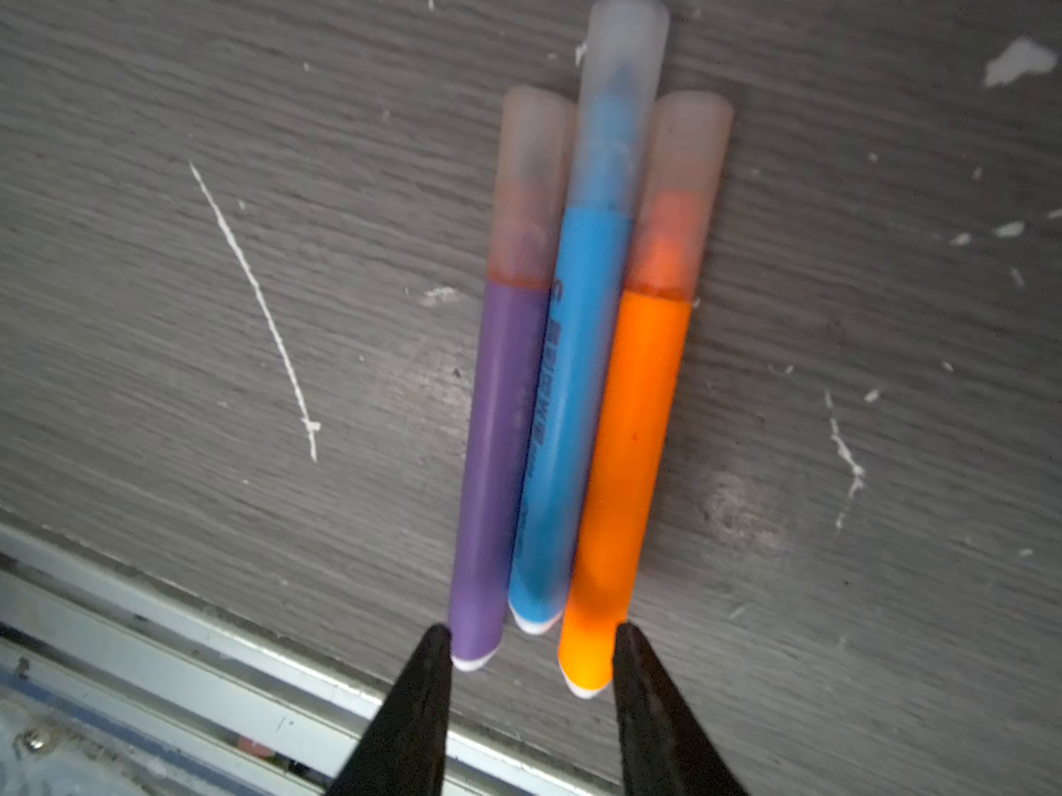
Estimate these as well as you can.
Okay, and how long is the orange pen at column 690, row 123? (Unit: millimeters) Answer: 129
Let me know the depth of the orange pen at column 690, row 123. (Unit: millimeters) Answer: 87
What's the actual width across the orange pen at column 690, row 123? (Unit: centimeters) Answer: 1.4
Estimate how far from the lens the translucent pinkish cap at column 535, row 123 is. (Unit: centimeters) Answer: 9.3
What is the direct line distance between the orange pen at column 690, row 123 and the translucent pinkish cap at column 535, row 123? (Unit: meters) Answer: 0.029
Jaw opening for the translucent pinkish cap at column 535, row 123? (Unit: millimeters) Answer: 15
